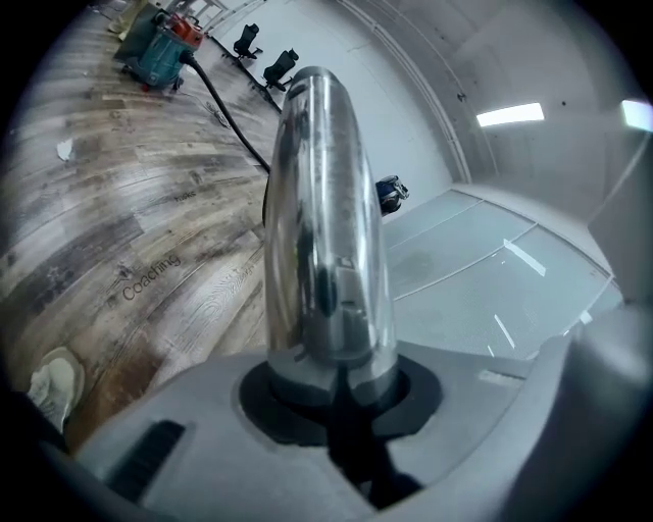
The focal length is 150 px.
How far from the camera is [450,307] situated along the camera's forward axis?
47.72 inches

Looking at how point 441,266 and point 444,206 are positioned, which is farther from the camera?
point 444,206

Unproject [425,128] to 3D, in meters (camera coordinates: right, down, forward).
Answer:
(1.905, -2.694, 2.289)

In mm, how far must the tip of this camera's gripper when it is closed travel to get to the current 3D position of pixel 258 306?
563

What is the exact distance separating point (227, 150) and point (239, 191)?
1.148ft

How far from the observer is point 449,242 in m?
1.800

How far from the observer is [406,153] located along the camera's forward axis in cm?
262.0

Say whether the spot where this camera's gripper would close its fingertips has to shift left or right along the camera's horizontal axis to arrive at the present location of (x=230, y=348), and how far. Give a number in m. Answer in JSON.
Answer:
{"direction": "left", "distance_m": 0.331}

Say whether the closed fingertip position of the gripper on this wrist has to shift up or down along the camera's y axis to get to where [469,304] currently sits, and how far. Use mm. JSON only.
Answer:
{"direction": "down", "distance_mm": 344}

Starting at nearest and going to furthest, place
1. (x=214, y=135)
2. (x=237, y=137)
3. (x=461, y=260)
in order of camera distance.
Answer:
1. (x=214, y=135)
2. (x=237, y=137)
3. (x=461, y=260)

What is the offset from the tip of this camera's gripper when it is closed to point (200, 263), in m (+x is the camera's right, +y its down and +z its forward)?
(-0.452, -0.043, 0.317)

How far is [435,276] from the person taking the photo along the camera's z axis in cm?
158.2

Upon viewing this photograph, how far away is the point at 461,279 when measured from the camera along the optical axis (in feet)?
4.345

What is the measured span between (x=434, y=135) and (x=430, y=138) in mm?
128

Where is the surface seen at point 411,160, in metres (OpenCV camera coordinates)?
(1.644, -2.086, 2.681)

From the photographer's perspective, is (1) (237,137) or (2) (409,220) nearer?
(1) (237,137)

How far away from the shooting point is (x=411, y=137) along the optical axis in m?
2.428

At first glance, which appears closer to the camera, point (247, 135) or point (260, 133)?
point (247, 135)

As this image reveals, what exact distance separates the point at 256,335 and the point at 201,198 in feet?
1.966

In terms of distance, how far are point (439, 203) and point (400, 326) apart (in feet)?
8.684

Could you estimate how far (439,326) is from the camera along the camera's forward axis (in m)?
1.157

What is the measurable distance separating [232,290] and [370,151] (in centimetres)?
337.8

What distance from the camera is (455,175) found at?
8.792 feet

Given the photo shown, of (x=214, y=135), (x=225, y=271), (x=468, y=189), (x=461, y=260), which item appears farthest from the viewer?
(x=468, y=189)

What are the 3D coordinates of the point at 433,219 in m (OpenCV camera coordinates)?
(1.764, -0.719, 2.391)

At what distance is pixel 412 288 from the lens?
166.9cm

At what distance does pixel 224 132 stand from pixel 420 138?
344.0cm
